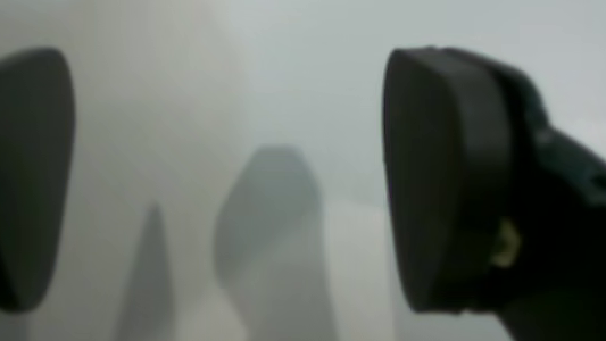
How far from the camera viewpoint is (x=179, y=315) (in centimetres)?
15.8

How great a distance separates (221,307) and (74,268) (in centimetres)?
4.1

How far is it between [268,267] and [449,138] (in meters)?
0.085

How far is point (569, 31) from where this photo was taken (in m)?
0.165

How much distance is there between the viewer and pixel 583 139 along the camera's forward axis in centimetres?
16.1

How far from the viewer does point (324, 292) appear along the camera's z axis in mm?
157

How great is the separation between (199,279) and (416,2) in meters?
0.093

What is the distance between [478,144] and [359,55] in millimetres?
92

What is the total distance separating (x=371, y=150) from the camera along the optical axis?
0.532 ft

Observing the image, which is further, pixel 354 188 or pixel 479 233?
pixel 354 188

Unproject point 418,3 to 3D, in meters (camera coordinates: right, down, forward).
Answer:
(0.031, -0.045, 0.168)

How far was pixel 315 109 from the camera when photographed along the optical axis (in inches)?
6.48

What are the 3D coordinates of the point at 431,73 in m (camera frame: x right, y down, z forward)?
(0.018, -0.014, 0.089)

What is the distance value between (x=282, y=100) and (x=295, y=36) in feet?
0.060

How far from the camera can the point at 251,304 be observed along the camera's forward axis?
157mm

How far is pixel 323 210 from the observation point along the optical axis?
160mm

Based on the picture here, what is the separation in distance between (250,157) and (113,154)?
1.50 inches

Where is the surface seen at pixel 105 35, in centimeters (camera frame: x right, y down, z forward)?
(-5.7, -3.9, 17.1)

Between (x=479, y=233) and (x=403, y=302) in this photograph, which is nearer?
(x=479, y=233)

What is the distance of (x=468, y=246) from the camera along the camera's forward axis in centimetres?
8.5
